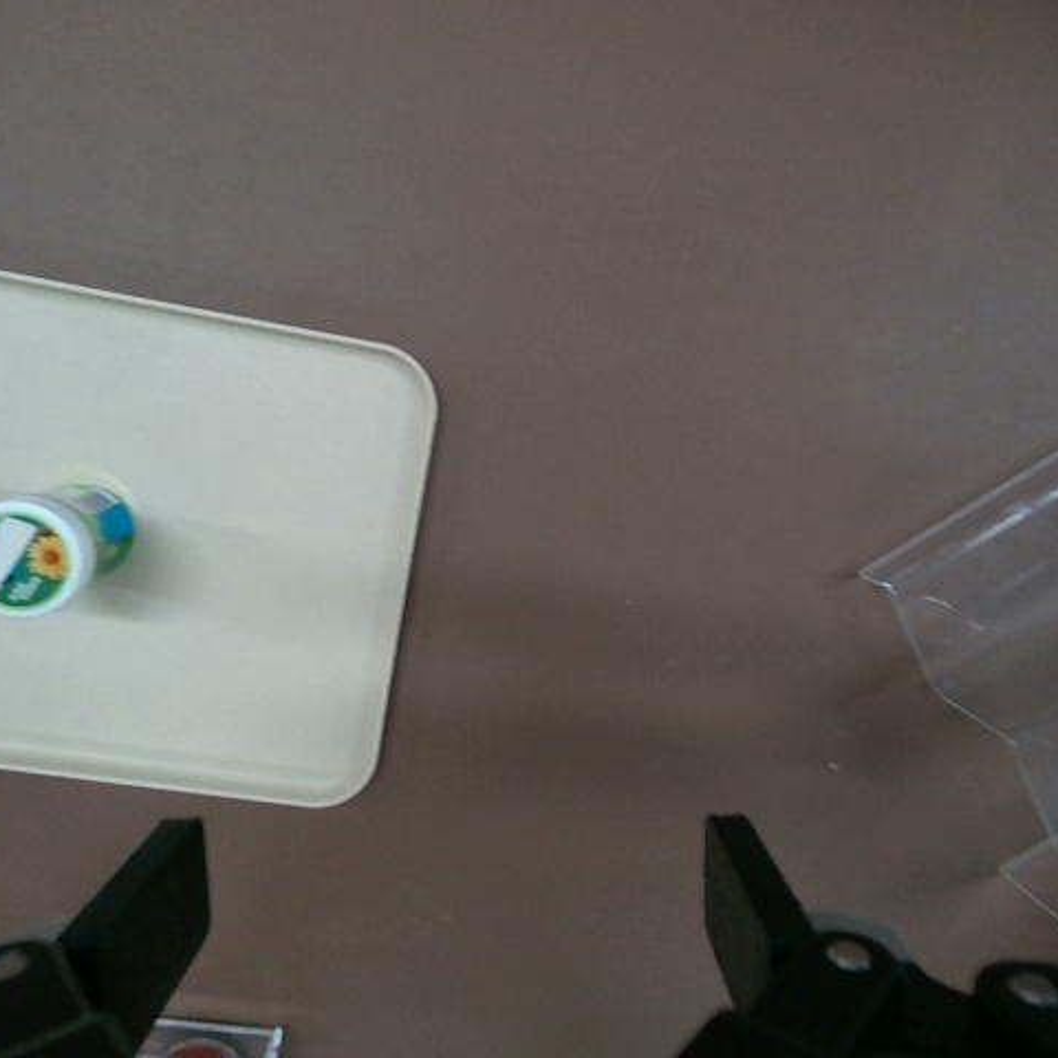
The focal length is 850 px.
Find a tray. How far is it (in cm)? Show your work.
Pixel: (239, 660)
Endpoints: (63, 775), (121, 296)
Size in pixels = sqrt((121 - 63)^2 + (775 - 296)^2) = 482 px
True size: about 27.0 cm
Distance = focal length * true size / size in pixels = 850 * 27.0 / 482 = 47.6 cm
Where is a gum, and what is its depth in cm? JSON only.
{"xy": [36, 552], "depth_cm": 38.1}
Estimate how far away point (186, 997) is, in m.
0.515
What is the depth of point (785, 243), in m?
0.479
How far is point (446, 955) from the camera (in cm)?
53.1
